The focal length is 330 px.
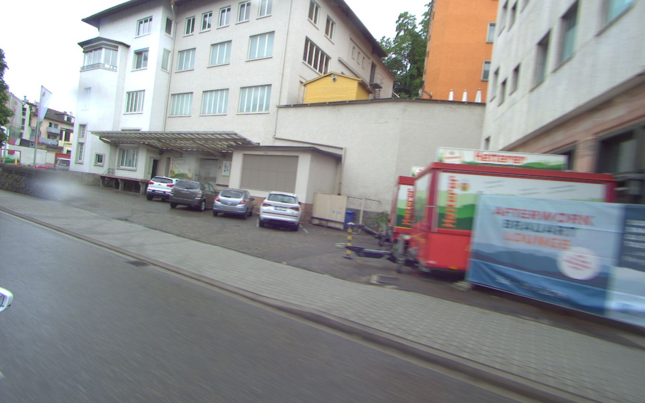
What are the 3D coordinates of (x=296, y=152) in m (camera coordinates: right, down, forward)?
(-1.66, -3.34, 19.72)

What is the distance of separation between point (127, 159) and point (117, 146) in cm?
158

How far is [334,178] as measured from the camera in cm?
2157

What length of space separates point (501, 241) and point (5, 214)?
14.9 meters

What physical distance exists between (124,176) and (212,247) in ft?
97.4

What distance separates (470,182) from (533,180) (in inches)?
49.2

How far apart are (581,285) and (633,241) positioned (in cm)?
99

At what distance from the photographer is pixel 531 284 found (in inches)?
239

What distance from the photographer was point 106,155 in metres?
34.0

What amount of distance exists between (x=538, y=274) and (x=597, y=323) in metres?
1.09

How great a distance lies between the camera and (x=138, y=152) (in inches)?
1270

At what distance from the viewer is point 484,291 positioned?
7.18m

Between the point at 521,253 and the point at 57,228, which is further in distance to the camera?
the point at 57,228

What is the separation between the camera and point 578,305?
555 centimetres

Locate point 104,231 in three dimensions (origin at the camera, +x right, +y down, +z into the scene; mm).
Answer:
(-6542, 615, 9866)

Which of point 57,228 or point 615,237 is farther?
point 57,228

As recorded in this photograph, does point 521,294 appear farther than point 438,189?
No

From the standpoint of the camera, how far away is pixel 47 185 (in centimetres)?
1567

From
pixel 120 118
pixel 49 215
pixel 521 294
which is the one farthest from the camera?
pixel 120 118

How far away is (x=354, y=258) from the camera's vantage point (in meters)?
9.66

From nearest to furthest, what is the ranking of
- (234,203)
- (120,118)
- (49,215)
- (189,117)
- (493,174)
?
(493,174), (49,215), (234,203), (189,117), (120,118)

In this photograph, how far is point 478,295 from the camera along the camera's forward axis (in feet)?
21.9

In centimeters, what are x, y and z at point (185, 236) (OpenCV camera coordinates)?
(-441, 80, 1056)
